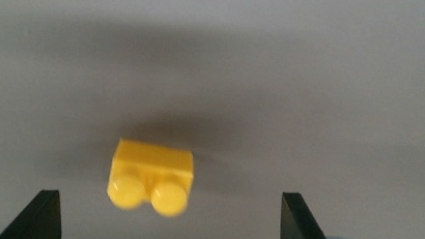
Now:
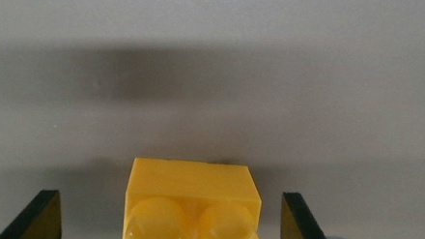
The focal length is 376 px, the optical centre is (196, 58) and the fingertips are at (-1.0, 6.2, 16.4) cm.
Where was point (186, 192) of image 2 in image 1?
[151, 165]
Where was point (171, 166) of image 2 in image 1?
[144, 149]
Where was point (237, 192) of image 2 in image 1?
[181, 167]
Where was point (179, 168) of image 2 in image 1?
[149, 150]
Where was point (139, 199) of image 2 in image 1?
[121, 166]
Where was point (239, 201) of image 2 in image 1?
[181, 173]
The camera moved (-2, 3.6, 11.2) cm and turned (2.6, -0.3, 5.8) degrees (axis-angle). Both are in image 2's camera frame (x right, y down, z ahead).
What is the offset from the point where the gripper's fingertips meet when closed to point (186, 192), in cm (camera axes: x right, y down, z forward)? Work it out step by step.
Match in image 1: (151, 165)
Lens distortion: small
Corrected for the turn = (151, 165) rotated by (-2.6, 0.3, -5.8) degrees = (164, 188)
Parallax in x = 164 − 186 = -22 px
Pixels from centre = 164 − 196 = -32 px
Depth = (focal length × move right − pixels from centre × move ahead) ÷ parallax = (376 × (-2) − (-32) × 11.2) ÷ (-22) = (-752 − (-358.4)) ÷ (-22) = -393.6 ÷ (-22) = 17.9 cm
Right of the camera = (x − centre x) × depth ÷ focal length = (186 − 196) × 17.9 ÷ 376 = -0.5 cm
Down from the camera = (y − centre y) × depth ÷ focal length = (192 − 58) × 17.9 ÷ 376 = 6.4 cm
Offset = (right, down, depth) − fingertips = (-0.5, 6.4, 17.9) − (-1.0, 6.2, 16.4) = (0.5, 0.2, 1.5) cm
Between the fingers? maybe
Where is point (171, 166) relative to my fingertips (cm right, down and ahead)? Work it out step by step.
Match in image 1: (144, 149)
Lens distortion: small
Corrected for the turn = (144, 149) rotated by (-2.6, 0.3, -5.8) degrees = (156, 172)
Parallax in x = 156 − 171 = -15 px
Pixels from centre = 156 − 196 = -40 px
Depth = (focal length × move right − pixels from centre × move ahead) ÷ parallax = (376 × (-2) − (-40) × 11.2) ÷ (-15) = (-752 − (-448)) ÷ (-15) = -304 ÷ (-15) = 20.3 cm
Right of the camera = (x − centre x) × depth ÷ focal length = (171 − 196) × 20.3 ÷ 376 = -1.3 cm
Down from the camera = (y − centre y) × depth ÷ focal length = (166 − 58) × 20.3 ÷ 376 = 5.8 cm
Offset = (right, down, depth) − fingertips = (-1.3, 5.8, 20.3) − (-1.0, 6.2, 16.4) = (-0.3, -0.4, 3.9) cm
Between the fingers? no
